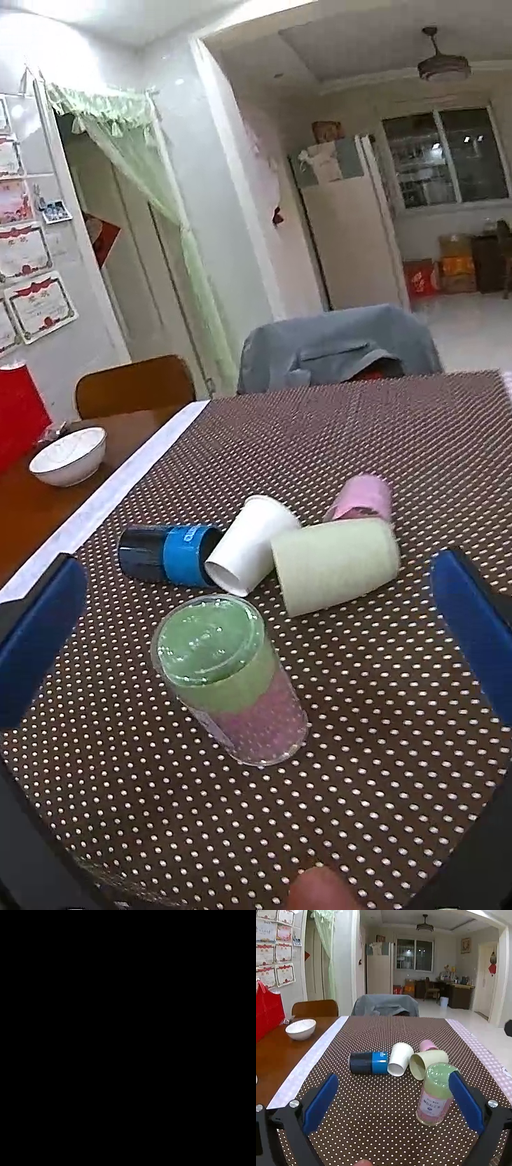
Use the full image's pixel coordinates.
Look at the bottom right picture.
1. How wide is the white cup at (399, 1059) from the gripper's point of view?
6.1 cm
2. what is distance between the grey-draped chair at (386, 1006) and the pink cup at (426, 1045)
69.5 cm
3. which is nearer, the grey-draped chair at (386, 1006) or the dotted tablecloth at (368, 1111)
the dotted tablecloth
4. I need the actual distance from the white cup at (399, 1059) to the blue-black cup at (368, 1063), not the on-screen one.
8.8 cm
